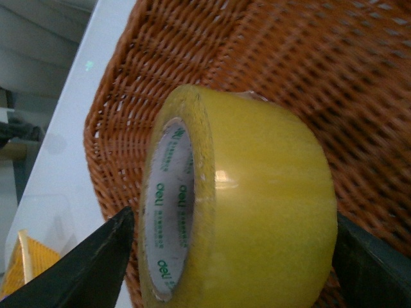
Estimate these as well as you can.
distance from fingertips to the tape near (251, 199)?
My estimate: 31 millimetres.
